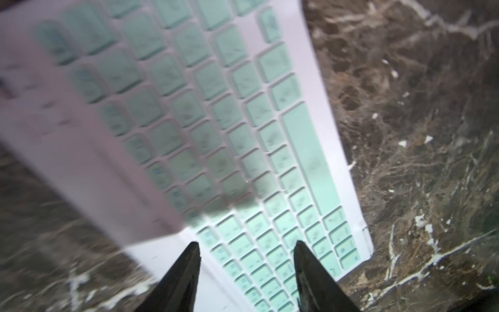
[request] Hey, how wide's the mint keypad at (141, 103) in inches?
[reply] 0.6
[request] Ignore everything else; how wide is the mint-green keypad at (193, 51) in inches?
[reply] 0.6
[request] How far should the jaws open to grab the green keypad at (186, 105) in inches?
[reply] 0.6
